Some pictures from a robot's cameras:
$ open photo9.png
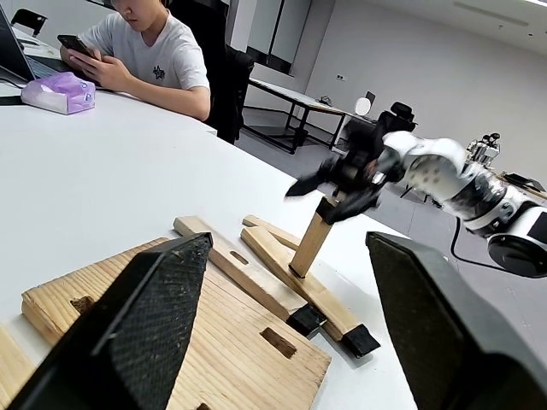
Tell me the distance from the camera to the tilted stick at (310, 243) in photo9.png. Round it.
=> The tilted stick at (310, 243) in photo9.png appears at a camera distance of 32 cm.
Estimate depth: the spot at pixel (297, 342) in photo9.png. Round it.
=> The spot at pixel (297, 342) in photo9.png lies at roughly 25 cm from the camera.
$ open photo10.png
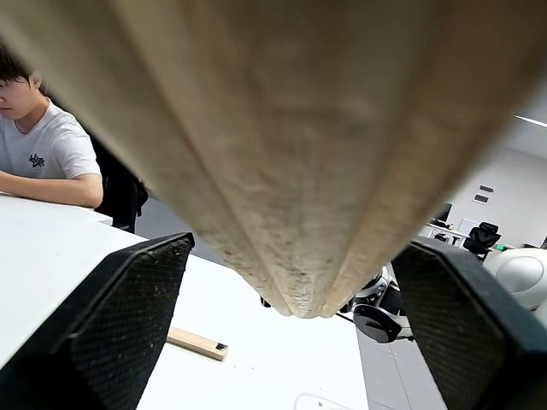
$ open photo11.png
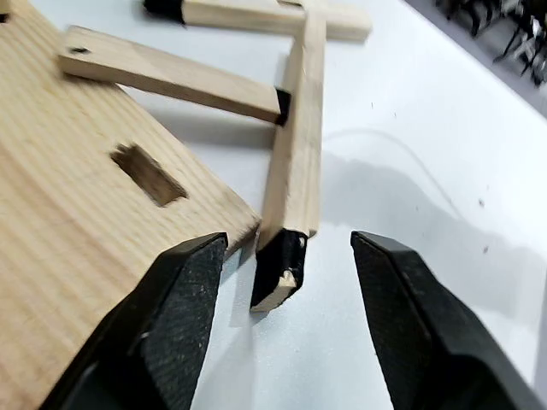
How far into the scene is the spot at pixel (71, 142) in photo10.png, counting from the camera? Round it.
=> The spot at pixel (71, 142) in photo10.png appears at a camera distance of 87 cm.
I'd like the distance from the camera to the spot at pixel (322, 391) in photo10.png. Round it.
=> The spot at pixel (322, 391) in photo10.png appears at a camera distance of 42 cm.
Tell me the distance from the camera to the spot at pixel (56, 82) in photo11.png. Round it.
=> From the lens, the spot at pixel (56, 82) in photo11.png is about 13 cm away.
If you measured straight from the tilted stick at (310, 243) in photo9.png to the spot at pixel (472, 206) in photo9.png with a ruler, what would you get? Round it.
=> The estimated distance from the spot at pixel (472, 206) in photo9.png to the tilted stick at (310, 243) in photo9.png is 22 cm.
